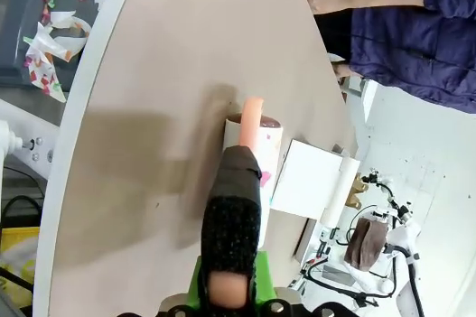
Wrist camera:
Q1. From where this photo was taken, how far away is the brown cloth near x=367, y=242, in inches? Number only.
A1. 34.6

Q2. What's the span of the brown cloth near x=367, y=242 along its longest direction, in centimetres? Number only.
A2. 14.4

